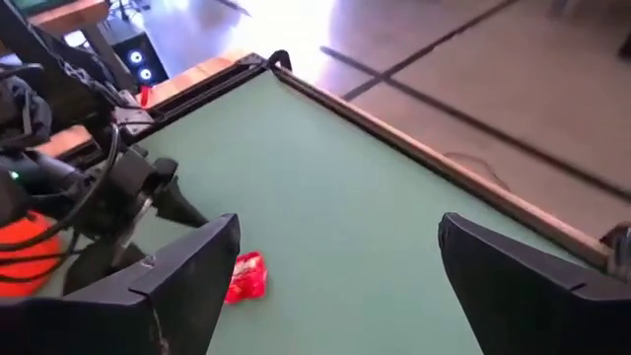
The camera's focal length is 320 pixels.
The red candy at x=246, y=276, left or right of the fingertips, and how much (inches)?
Left: 3.9 in.
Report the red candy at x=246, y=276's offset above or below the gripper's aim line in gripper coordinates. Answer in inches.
Down: 8.2 in.
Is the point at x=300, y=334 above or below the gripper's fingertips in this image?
Below.
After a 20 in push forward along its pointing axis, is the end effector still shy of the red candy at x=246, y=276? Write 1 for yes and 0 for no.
0
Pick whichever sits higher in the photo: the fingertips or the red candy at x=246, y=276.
The fingertips.
